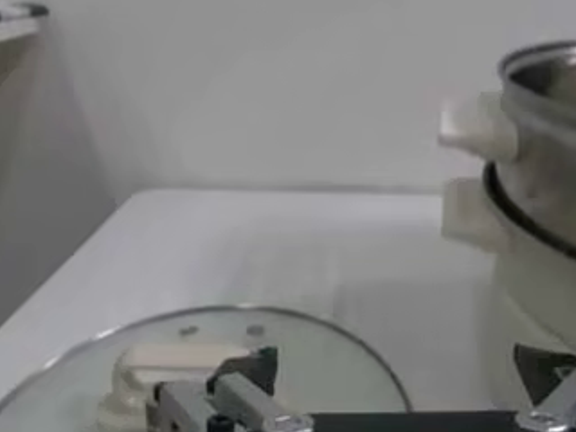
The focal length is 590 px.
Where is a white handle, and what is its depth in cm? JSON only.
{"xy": [476, 130], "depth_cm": 33.8}
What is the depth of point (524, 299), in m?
0.35
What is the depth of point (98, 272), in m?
0.57
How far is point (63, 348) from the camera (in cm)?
46.9
